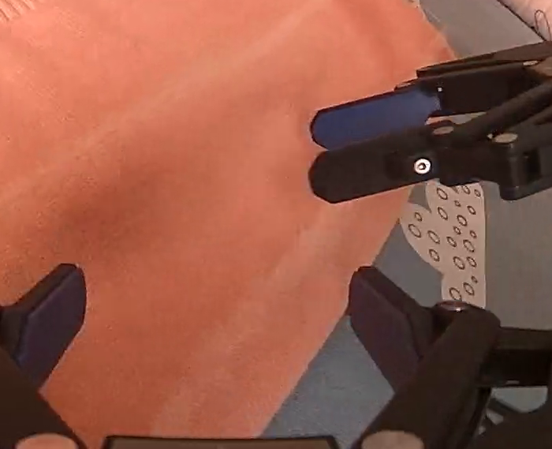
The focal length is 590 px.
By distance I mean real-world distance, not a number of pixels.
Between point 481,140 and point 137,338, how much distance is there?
124 mm

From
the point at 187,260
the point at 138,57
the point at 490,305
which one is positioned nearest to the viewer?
the point at 187,260

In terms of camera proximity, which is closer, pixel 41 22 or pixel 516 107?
pixel 516 107

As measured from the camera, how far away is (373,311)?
0.130 m

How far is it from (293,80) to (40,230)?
0.551 ft

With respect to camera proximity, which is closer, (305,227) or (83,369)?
(83,369)

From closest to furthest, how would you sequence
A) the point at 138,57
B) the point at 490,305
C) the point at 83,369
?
the point at 83,369, the point at 138,57, the point at 490,305

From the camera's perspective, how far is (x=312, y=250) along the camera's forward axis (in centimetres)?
24.5

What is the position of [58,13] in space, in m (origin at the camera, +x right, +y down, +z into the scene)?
(-0.097, -0.093, 0.239)

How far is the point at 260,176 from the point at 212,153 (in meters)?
0.023

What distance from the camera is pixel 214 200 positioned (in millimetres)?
224

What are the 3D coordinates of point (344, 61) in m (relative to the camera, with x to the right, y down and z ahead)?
(0.041, -0.095, 0.338)

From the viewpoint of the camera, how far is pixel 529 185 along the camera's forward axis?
0.172 metres

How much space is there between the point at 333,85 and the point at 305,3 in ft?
0.241

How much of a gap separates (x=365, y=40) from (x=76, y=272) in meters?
0.289

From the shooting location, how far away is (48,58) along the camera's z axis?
0.218m

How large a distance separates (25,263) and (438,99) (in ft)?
0.626

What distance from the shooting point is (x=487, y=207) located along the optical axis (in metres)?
0.377

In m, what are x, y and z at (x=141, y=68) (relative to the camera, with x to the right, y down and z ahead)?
(-0.058, -0.067, 0.242)

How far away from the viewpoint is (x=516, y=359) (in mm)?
90

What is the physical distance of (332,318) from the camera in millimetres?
237

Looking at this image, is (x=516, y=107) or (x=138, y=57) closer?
(x=516, y=107)

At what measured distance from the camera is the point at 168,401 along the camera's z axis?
172mm
